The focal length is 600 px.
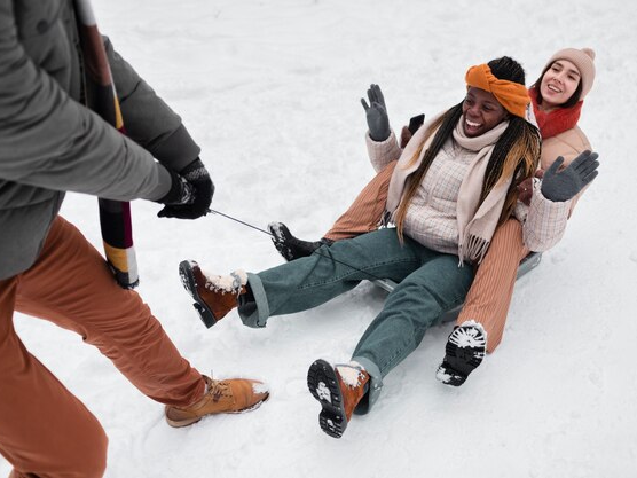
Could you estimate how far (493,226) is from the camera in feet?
8.09

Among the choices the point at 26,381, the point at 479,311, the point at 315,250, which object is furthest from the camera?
the point at 315,250

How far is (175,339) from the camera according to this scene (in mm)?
2605

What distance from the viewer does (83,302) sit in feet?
5.45

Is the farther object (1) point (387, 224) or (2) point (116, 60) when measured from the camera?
(1) point (387, 224)

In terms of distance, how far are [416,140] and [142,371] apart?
1.56 meters

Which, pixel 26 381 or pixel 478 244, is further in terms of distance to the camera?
pixel 478 244

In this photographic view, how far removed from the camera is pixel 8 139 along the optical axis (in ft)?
3.51

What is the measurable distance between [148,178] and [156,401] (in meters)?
1.09

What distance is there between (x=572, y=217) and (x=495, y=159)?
1.02 m

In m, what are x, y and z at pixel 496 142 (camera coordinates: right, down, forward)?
(0.75, -0.40, 2.49)

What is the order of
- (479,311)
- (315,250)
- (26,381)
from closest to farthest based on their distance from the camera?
(26,381) → (479,311) → (315,250)

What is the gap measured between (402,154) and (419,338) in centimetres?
89

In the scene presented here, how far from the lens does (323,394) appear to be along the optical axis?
78.5 inches

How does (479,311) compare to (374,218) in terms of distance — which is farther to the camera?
(374,218)

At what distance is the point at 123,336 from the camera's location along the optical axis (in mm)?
1797

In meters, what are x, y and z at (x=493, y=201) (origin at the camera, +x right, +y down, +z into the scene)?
(0.71, -0.15, 2.43)

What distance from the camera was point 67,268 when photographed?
5.28ft

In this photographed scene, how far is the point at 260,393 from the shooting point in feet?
7.50

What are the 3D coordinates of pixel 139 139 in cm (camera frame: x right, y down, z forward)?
(-53, -29, 177)

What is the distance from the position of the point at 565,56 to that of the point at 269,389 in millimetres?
2029

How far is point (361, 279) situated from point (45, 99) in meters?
1.77

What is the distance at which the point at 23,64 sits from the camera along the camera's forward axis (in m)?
1.04
